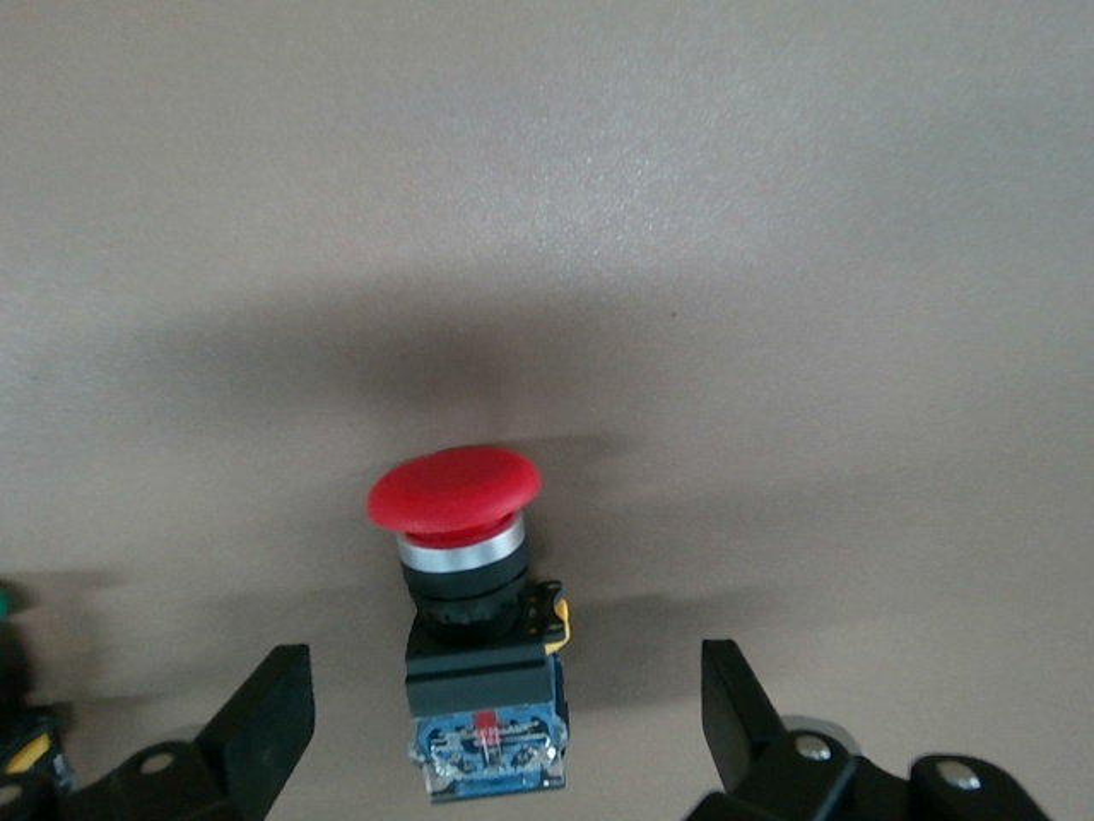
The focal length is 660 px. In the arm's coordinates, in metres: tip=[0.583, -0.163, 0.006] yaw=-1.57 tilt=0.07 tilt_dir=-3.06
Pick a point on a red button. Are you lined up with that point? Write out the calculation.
Red button: at (457, 614)
Going straight down, the gripper lands at: (507, 654)
Gap right in the image ≈ -0.011 m
Gap up in the image ≈ 0.016 m
Image right, in the arm's axes = (cos(yaw), sin(yaw)) = (cos(-1.57), sin(-1.57)) = (0.001, -1.000)
Image up, in the arm's axes = (-sin(yaw), cos(yaw)) = (1.000, 0.001)
Move = gap right × image right + gap up × image up = -0.011 × (0.001, -1.000) + 0.016 × (1.000, 0.001) = (0.016, 0.011) m
Goal = tip + move = (0.583, -0.163) + (0.016, 0.011) = (0.599, -0.152) m
Distance to move = √(0.016² + 0.011²) = 0.019 m
Lined up (within 0.02 m)? 0.019 < 0.02, so yes
